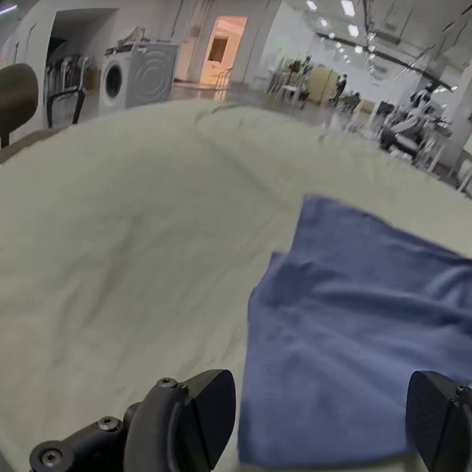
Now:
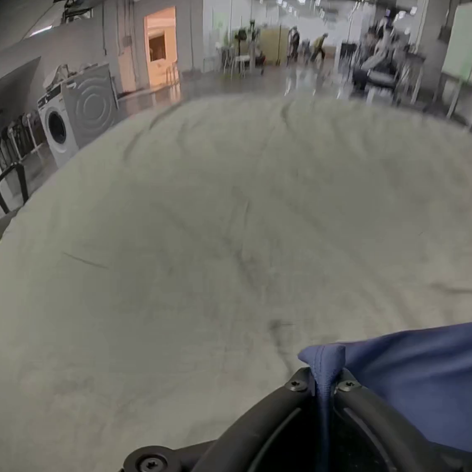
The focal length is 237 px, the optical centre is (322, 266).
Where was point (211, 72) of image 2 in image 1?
[257, 91]
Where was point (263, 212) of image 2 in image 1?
[297, 186]
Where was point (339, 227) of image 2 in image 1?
[347, 210]
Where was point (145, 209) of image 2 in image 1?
[213, 157]
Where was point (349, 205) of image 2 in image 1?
[356, 203]
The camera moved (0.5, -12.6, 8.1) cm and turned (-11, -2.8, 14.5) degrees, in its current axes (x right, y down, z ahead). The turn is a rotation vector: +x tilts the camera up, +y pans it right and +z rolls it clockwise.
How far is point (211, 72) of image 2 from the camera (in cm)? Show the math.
In image 1: (257, 91)
Lens distortion: too large to triangulate
Estimated depth ~ 389.1 cm
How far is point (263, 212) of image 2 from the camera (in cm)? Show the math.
In image 1: (297, 186)
Lens distortion: small
Corrected for the turn = (297, 186) rotated by (11, 2.8, -14.5) degrees = (280, 141)
Parallax in y = 141 - 212 = -71 px
Pixels from centre = 141 - 266 = -125 px
Depth = (focal length * move down - pixels from centre * move ahead) / parallax = (237 * (-12.6) - (-125) * 8.1) / (-71) = (-2986.2 - (-1012.5)) / (-71) = -1973.7 / (-71) = 27.8 cm
